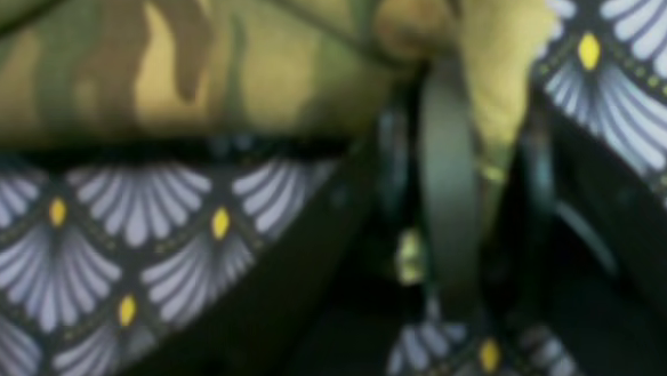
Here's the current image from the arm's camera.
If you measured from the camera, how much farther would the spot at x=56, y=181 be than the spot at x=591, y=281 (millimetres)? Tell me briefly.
By about 68 mm.
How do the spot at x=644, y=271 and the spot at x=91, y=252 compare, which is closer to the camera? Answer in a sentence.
Pretty sure it's the spot at x=644, y=271.
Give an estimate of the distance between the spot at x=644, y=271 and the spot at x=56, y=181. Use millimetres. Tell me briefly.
About 117 mm, straight-line.
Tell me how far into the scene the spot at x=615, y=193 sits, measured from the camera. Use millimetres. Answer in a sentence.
That's 76 mm.
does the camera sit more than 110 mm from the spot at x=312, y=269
no
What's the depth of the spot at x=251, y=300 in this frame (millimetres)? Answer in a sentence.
I'd say 71 mm.
